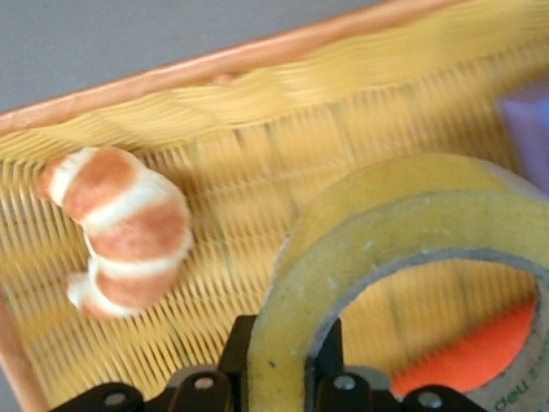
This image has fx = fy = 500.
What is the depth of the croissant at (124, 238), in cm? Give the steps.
Real span ≈ 9.2 cm
Edges: (98, 147), (145, 309)
Span in the image = sqrt((145 - 98)^2 + (309 - 147)^2) = 169 px
Distance = focal length * real span / span in the image = 500 * 9.2 / 169 = 27.2 cm
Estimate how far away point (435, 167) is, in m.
0.137
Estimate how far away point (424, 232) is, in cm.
12.1
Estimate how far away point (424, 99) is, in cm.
28.5
